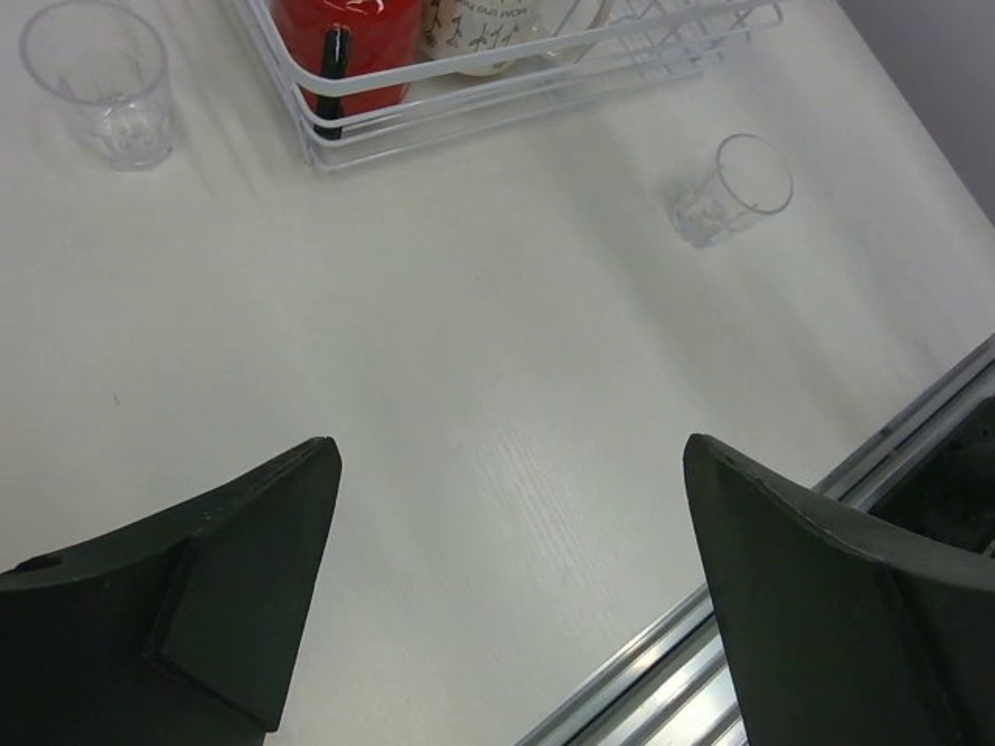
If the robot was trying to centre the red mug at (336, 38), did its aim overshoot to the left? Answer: no
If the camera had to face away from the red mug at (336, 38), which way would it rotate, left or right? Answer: right
